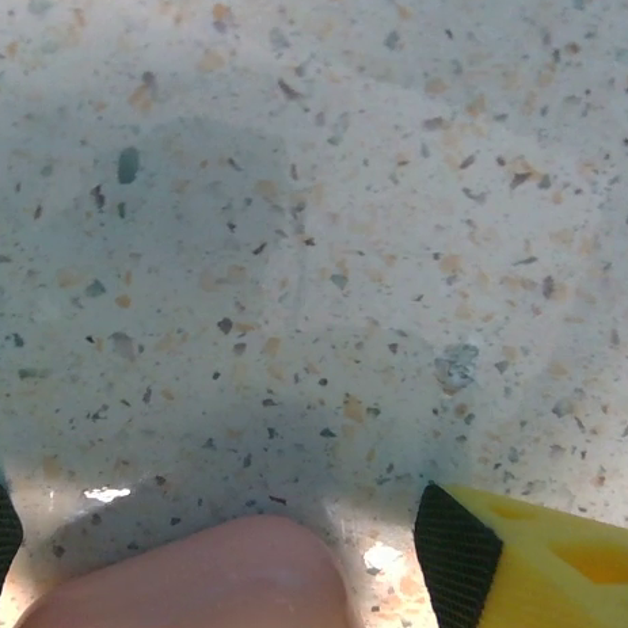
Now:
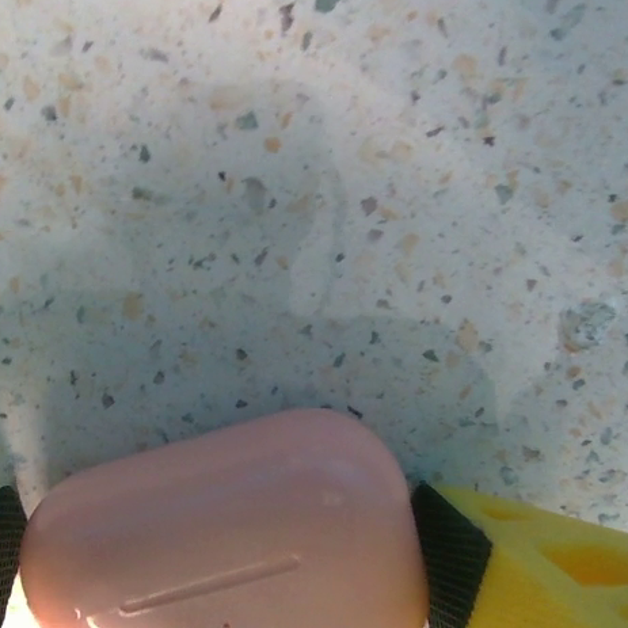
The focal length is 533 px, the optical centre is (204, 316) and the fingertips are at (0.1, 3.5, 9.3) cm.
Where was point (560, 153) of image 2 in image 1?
[376, 234]
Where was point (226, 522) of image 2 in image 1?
out of view
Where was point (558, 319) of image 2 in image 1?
[429, 369]
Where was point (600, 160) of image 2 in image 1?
[413, 229]
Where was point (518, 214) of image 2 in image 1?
[359, 294]
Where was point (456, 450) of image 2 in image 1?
[382, 506]
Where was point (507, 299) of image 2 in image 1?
[378, 366]
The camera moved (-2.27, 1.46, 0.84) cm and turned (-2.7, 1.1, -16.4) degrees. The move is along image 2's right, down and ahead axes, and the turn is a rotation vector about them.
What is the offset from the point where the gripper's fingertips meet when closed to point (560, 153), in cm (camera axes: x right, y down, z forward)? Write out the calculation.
Same point in image 1: (376, 234)
Lens distortion: small
Corrected for the turn = (376, 234) rotated by (2.7, -1.1, 16.4) degrees = (386, 260)
Disparity in x = 386 − 560 = -174 px
Pixels from centre = 386 − 204 = 182 px
Depth = (focal length × move right − pixels from centre × move ahead) / disparity = (533 × (-2.27) − 182 × 0.84) / (-174) = (-1209.91 − 152.88) / (-174) = -1362.79 / (-174) = 7.8 cm
Right of the camera = (x − centre x) × depth / focal length = (560 − 204) × 7.8 / 533 = 5.2 cm
Down from the camera = (y − centre y) × depth / focal length = (153 − 316) × 7.8 / 533 = -2.4 cm
Offset = (right, down, depth) − fingertips = (5.2, -2.4, 7.8) − (0.1, 3.5, 9.3) = (5.1, -5.9, -1.5) cm
If I closed now, would that point be between the fingertips? no
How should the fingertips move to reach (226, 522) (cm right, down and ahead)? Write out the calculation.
Same point in image 1: out of view, so can't triangulate
Depth ≈ 7.1 cm
Right of the camera = (x − centre x) × depth / focal length = (226 − 204) × 7.1 / 533 = 0.3 cm
Down from the camera = (y − centre y) × depth / focal length = (522 − 316) × 7.1 / 533 = 2.7 cm
Offset = (right, down, depth) − fingertips = (0.3, 2.7, 7.1) − (0.1, 3.5, 9.3) = (0.2, -0.8, -2.2) cm
If I closed now, would that point be between the fingertips? maybe
